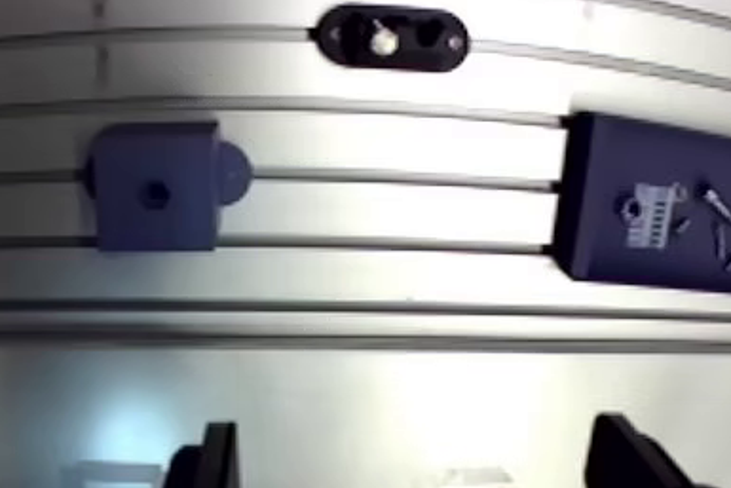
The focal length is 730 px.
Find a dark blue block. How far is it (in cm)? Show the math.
Pixel: (166, 173)
Endpoints: (168, 124), (168, 249)
Span in the image = 249 - 124 = 125 px
True span ≈ 7.9 cm
Distance from the camera = focal length · true span / span in the image = 730 · 7.9 / 125 = 46.1 cm
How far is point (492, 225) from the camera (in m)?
0.523
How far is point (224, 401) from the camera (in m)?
0.572
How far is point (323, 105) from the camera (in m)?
0.490
